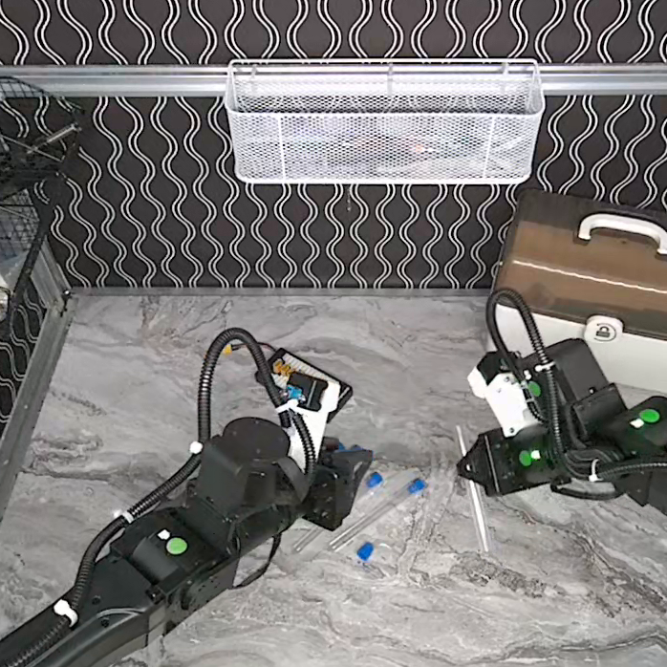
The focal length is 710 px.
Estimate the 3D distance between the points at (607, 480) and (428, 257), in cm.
70.5
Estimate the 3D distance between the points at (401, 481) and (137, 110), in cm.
64.9
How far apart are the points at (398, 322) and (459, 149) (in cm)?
32.1
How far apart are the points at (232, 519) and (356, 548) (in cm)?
39.9
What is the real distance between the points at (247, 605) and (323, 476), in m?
0.317
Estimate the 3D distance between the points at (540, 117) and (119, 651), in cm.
74.1
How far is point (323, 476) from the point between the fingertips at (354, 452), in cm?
10.8
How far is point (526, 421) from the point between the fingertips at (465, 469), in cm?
11.7
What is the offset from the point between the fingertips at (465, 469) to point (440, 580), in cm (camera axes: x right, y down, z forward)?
-1.9, 15.5, 9.2
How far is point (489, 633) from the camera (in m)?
0.870
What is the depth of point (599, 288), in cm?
95.7
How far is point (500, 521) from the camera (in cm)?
96.8
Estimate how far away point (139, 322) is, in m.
1.196
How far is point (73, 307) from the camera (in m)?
1.239
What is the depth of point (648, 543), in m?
0.947
